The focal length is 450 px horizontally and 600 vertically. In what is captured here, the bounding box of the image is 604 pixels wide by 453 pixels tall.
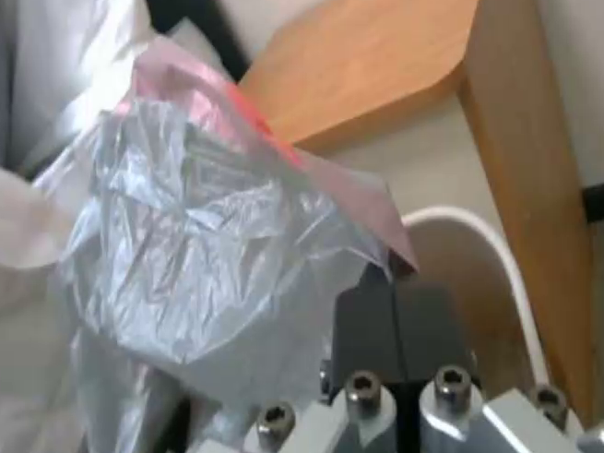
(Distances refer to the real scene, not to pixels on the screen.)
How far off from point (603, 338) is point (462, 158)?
1.359 feet

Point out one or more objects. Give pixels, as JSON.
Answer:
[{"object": "trash can", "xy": [473, 234]}]

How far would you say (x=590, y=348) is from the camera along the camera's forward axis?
1.984ft

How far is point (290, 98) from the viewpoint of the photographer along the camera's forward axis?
0.52 m

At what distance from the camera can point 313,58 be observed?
0.56 metres

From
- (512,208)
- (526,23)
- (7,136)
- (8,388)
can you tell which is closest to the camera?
(512,208)

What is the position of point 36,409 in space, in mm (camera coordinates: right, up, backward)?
(-254, -133, -462)

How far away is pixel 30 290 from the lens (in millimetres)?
438

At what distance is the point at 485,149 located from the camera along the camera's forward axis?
1.206ft

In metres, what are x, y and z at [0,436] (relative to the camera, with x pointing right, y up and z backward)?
(-0.271, -0.143, -0.437)

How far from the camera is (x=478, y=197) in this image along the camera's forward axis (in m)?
0.39

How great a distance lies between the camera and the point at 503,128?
1.296 feet

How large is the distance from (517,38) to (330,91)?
221 millimetres

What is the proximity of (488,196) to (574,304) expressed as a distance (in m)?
0.27

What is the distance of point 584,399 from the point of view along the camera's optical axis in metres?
0.53

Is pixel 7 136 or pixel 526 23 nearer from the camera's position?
pixel 526 23

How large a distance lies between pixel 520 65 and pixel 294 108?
254mm

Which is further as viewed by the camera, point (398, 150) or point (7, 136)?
point (7, 136)
